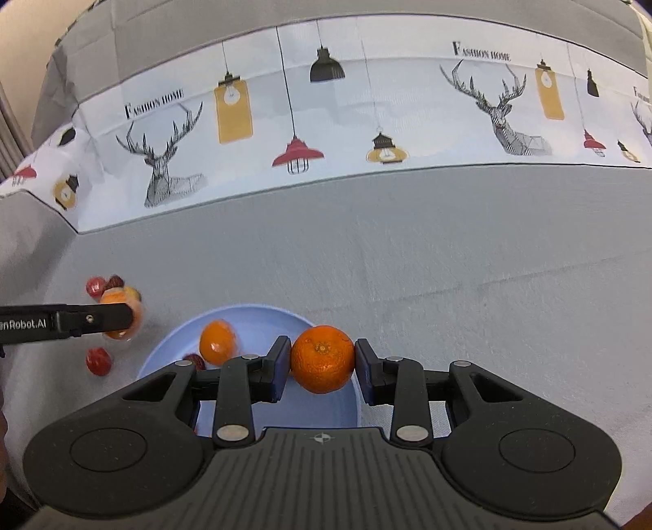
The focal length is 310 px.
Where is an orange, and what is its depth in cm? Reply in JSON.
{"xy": [322, 357], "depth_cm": 13.5}
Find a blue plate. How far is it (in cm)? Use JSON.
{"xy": [256, 324], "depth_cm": 26.6}
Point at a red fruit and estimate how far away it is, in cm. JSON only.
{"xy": [98, 361], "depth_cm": 25.2}
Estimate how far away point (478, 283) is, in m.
0.277
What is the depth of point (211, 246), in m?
0.366
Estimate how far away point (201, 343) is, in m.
0.246
